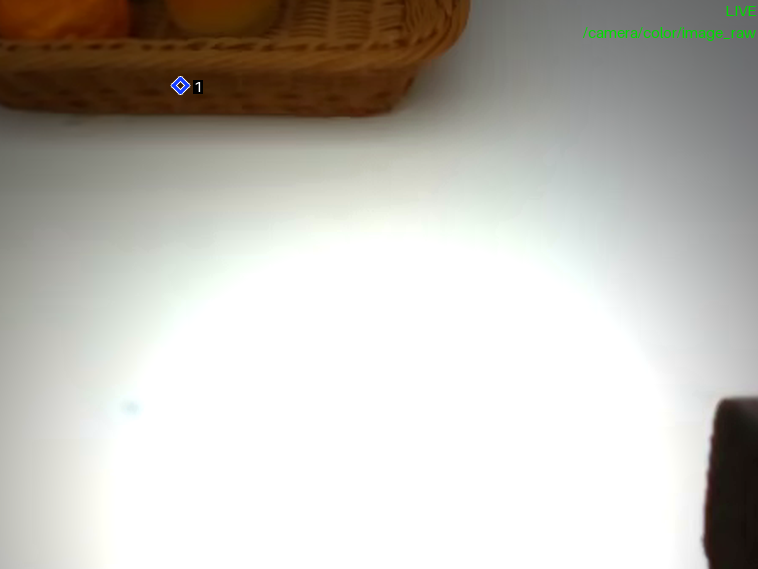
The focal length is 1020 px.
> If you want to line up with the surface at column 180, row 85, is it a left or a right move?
left
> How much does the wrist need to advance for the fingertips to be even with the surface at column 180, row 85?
414 mm
